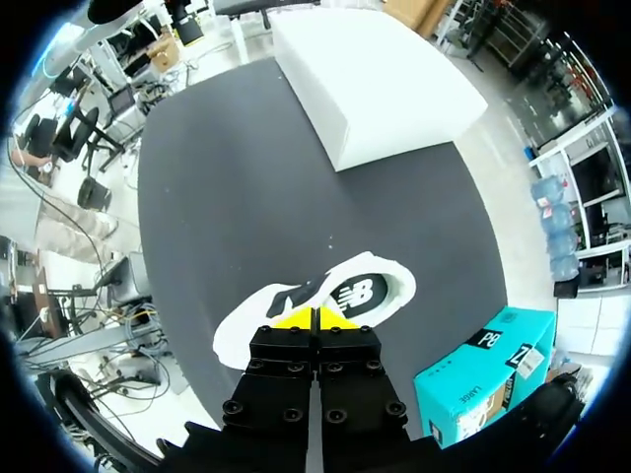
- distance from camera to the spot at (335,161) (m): 0.323
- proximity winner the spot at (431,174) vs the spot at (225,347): spot at (225,347)
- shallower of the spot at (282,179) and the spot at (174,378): spot at (282,179)
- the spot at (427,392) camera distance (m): 0.235
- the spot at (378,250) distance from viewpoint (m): 0.326
